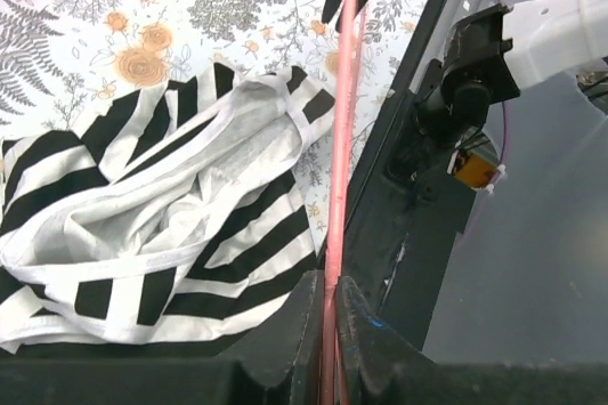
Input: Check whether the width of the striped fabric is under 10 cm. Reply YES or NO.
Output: NO
